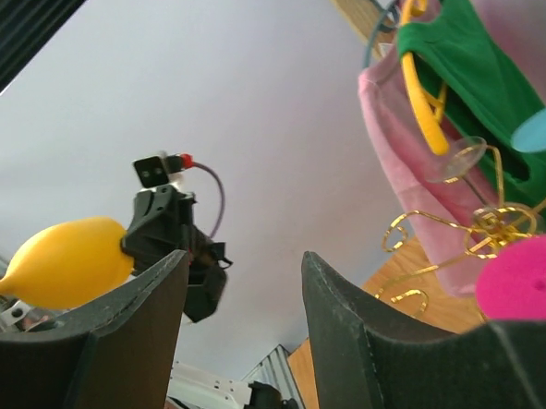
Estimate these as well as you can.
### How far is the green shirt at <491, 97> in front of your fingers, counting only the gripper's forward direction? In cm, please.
30.9 cm

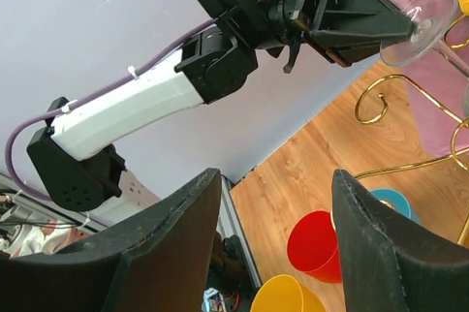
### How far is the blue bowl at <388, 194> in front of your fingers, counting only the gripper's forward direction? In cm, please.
16.5 cm

